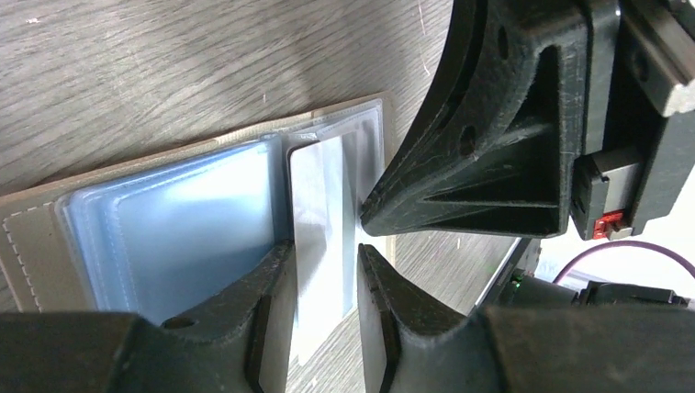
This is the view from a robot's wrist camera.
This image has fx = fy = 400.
Which is the more distant of the pale card at x=321, y=209 and the desk at x=127, y=53? The pale card
Which is the more distant of the surface at x=297, y=352 and the surface at x=590, y=32? The surface at x=297, y=352
How far does the camera sit from the surface at x=368, y=306 in centimeters? About 10.1 centimetres
depth from camera for the surface at x=184, y=171
(Unit: centimeters) About 11.5 centimetres
